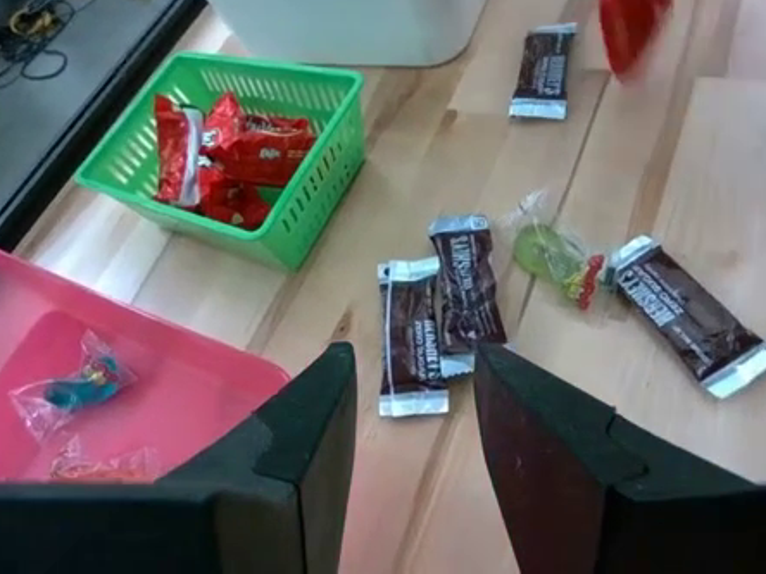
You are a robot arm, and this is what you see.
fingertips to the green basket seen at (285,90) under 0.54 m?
Yes.

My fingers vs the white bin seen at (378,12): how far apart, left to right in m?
Left: 0.003 m.

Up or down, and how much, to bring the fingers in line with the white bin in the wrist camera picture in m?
Up: 0.086 m.

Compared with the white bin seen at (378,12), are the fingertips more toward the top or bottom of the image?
Bottom.

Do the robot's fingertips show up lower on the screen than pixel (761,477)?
No.

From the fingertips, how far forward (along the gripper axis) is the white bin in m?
Roughly 0.277 m.

